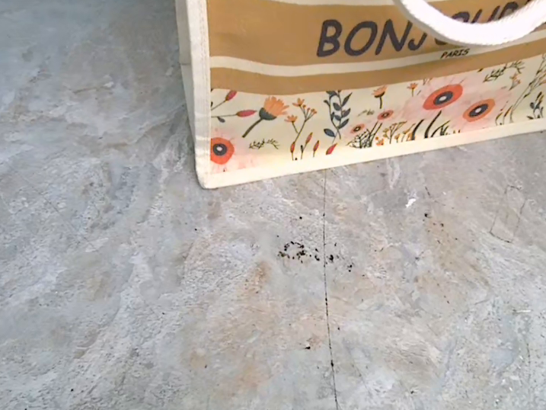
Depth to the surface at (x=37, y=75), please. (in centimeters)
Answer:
47.4
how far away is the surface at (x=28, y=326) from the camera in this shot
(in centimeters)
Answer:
35.1
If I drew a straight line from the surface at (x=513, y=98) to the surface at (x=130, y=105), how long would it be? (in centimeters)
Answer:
32.7
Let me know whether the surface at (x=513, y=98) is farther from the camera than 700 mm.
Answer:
No
